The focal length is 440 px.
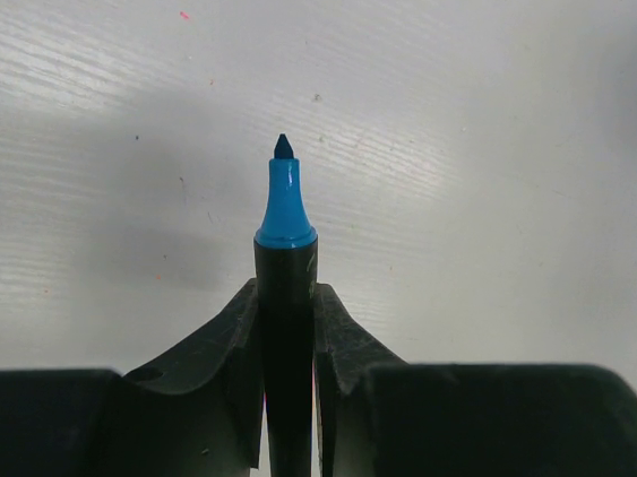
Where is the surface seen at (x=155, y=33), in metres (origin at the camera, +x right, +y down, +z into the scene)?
(-0.062, -0.078, 0.165)

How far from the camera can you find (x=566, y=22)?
233mm

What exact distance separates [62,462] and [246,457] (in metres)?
0.063

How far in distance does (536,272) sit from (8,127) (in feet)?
0.903

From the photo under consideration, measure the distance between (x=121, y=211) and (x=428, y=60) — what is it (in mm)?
154

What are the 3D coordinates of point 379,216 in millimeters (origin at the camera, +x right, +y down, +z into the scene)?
(30, -11, 219)

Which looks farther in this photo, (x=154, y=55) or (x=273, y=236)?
(x=154, y=55)

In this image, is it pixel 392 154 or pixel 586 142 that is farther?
pixel 586 142

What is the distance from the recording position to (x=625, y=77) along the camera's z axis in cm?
25.7

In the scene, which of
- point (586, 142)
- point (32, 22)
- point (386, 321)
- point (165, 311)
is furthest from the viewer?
point (586, 142)

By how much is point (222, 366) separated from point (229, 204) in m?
0.122

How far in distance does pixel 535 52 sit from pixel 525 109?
2.8cm

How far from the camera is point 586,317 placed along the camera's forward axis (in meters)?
0.296

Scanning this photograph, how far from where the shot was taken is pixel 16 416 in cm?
3.1

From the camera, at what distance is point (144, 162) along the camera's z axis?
174 mm

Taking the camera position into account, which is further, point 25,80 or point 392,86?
point 392,86

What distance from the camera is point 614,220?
0.283 m

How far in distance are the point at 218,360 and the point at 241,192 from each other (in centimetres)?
11.9

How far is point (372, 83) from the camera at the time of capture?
202 millimetres

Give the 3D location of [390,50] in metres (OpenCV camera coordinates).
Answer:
(0.033, -0.085, 0.201)

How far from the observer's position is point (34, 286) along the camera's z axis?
0.170 meters

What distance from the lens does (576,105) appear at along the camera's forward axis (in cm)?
24.9

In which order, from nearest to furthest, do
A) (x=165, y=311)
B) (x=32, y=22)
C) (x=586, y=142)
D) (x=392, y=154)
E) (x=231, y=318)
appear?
(x=231, y=318) < (x=32, y=22) < (x=165, y=311) < (x=392, y=154) < (x=586, y=142)
